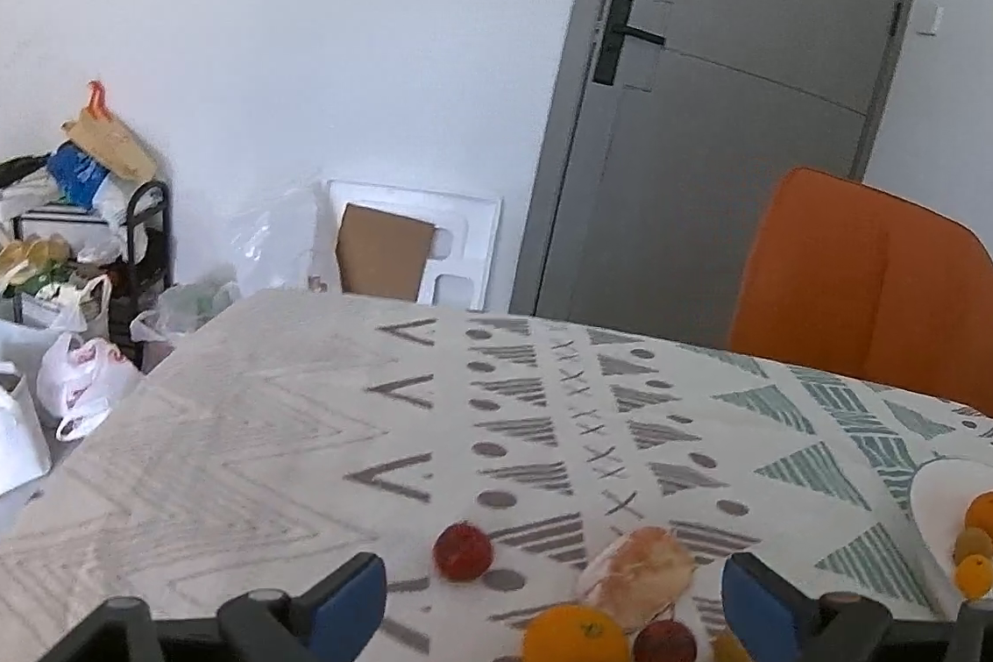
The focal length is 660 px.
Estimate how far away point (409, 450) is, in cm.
33.4
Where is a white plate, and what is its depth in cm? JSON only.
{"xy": [946, 486], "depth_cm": 36.1}
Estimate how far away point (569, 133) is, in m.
1.527
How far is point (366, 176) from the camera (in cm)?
154.7
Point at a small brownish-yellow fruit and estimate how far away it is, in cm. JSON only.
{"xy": [975, 541], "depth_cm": 32.5}
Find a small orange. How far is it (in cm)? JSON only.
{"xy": [575, 656], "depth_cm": 21.6}
